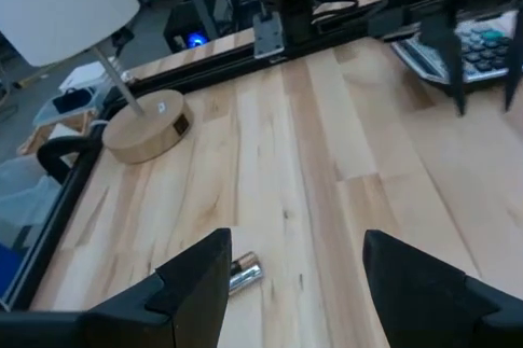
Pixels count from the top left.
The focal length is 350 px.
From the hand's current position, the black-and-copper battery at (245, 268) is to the left.
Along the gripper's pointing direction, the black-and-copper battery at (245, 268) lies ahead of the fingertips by 17.6 centimeters.
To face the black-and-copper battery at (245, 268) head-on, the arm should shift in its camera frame down.
